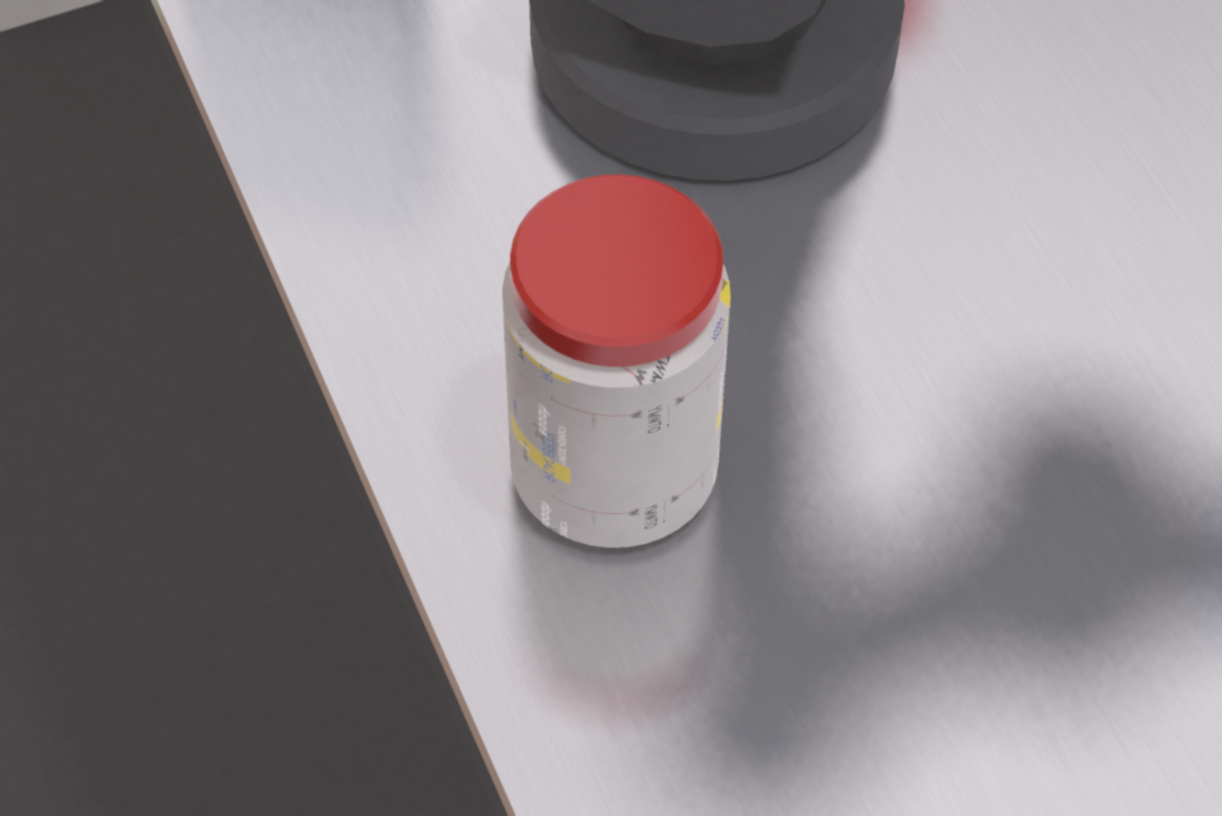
Operator: If you stretched a string from the jar at <615, 359> straight to point <675, 28>, how long would it be?
Robot: 18 centimetres
Operator: What's the distance to the jar at <615, 359> from the camera position?
Robot: That's 82 centimetres.
Operator: dist point <937, 527> to point <281, 666>?
Robot: It's about 85 centimetres.
Operator: dist point <779, 56> to point <545, 369>?
Robot: Just about 21 centimetres.
